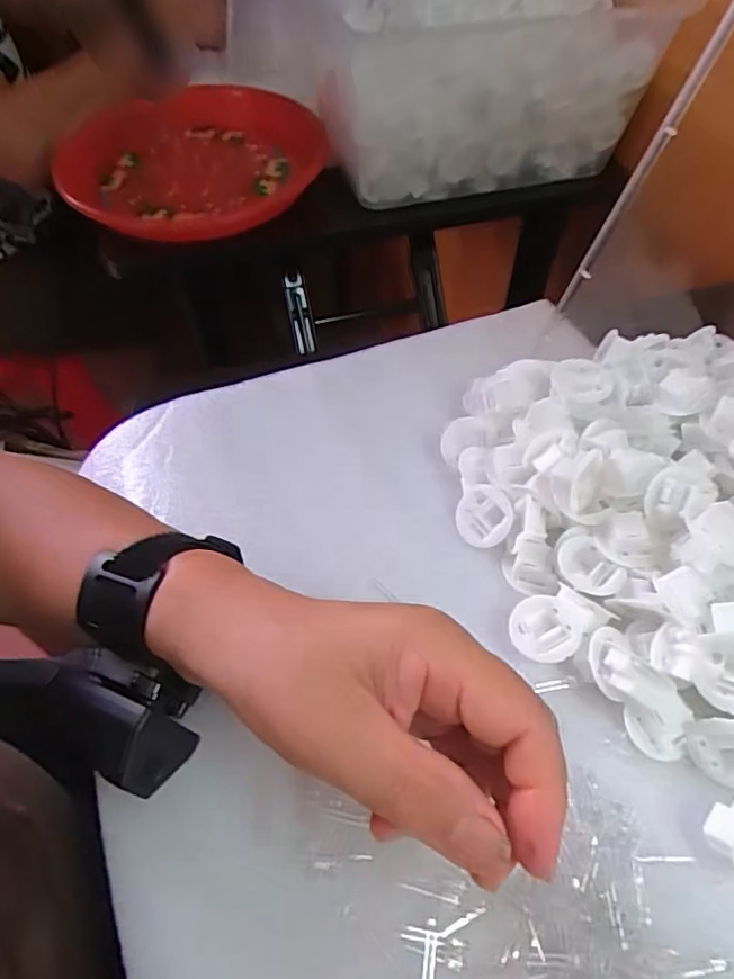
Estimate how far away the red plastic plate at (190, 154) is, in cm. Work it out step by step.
Edges: (59, 196), (323, 125)
Real span: about 25.9 cm
Apparent span = sqrt((323 - 59)^2 + (196 - 125)^2) = 273 px
Focal length: about 630 px
Distance = focal length * real span / apparent span = 630 * 25.9 / 273 = 59.8 cm
